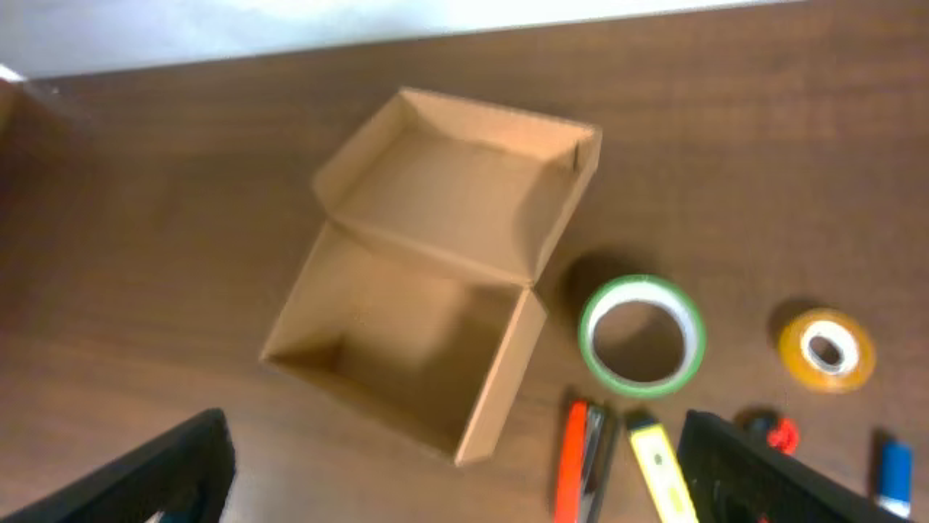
[request] Estimate the distance from the camera to the green-edged tape roll at column 630, row 289. In centimeters, please. Use a full sentence.
[reply] The green-edged tape roll at column 630, row 289 lies at roughly 37.5 cm from the camera.
[request] How wide do my fingers need to spread to hold the green-edged tape roll at column 630, row 289? In centimeters, please. Use a full sentence.
[reply] The green-edged tape roll at column 630, row 289 has a width of 8.8 cm.
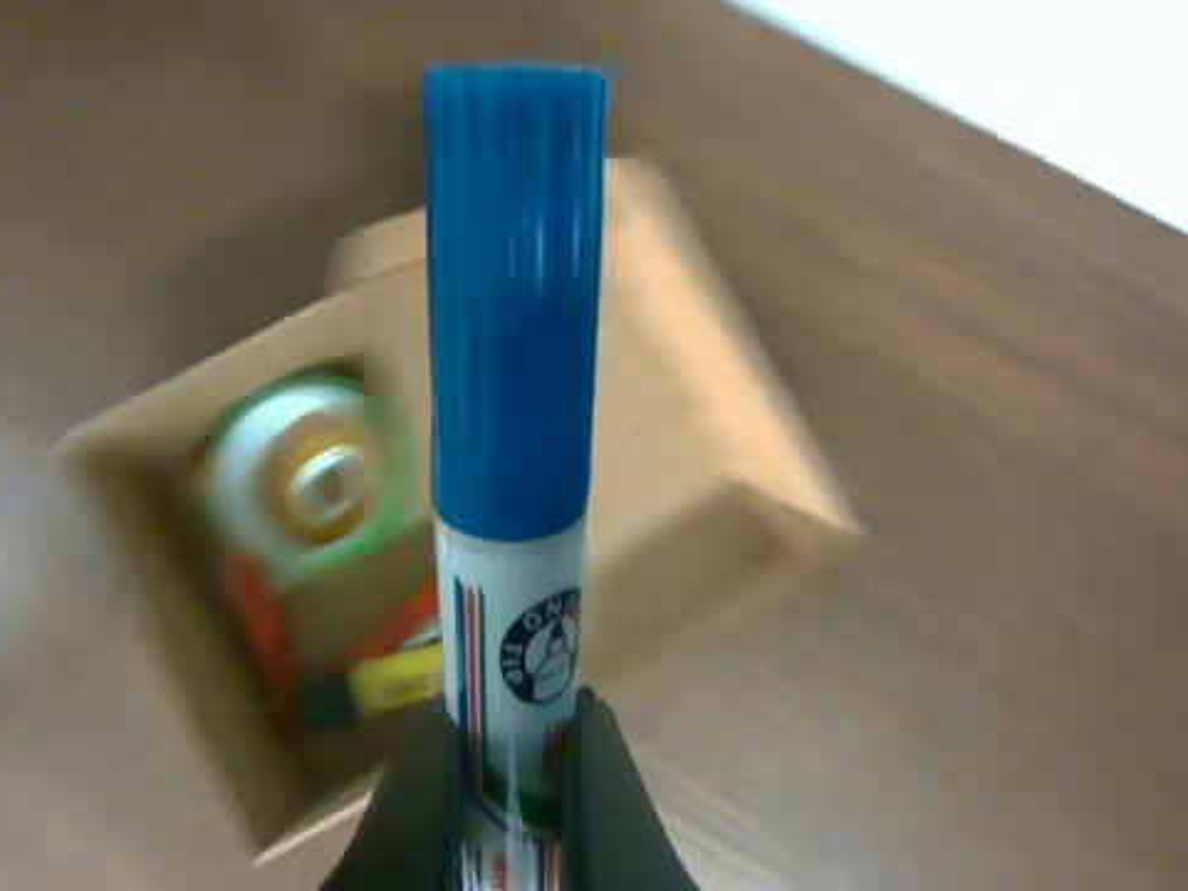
[request] Estimate the distance from the camera to the blue marker. In centimeters, please. Use a full sentence.
[reply] The blue marker lies at roughly 6.2 cm from the camera.
[request] How wide do my fingers need to spread to hold the blue marker? In centimeters, please. Use a full sentence.
[reply] The blue marker has a width of 1.4 cm.
